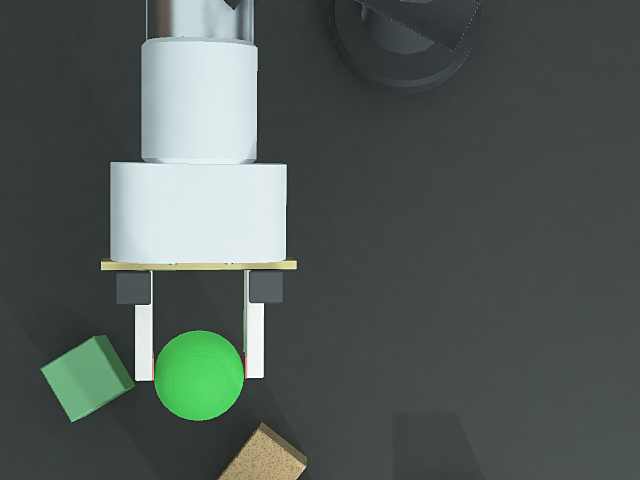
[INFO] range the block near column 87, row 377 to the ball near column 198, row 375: 0.14m
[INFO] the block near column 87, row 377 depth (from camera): 0.77m
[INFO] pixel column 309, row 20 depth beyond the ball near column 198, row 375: 0.17m
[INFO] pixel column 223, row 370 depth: 0.66m
